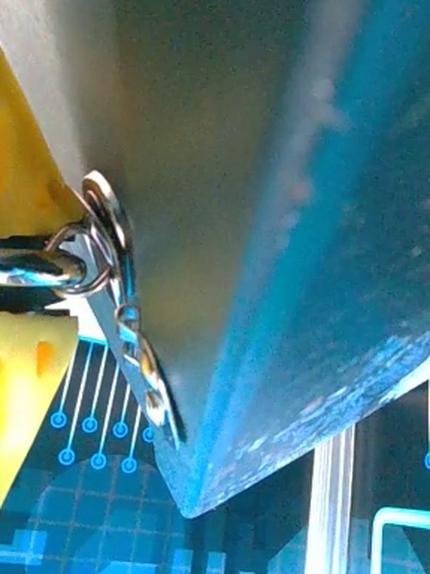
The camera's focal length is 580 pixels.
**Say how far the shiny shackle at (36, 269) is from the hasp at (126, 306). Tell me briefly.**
Around 2 cm.

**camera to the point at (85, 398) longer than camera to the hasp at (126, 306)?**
Yes

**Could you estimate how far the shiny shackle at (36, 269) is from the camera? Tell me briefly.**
7 cm, roughly.

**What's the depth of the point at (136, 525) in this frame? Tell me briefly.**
It's about 69 cm away.

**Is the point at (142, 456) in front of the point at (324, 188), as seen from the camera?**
No

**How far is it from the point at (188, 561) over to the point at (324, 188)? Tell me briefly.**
Straight line: 74 cm.

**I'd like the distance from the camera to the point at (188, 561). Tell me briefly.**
70 cm.

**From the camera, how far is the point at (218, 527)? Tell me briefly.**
About 73 cm.

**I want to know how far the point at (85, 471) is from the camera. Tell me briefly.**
Depth: 69 cm.

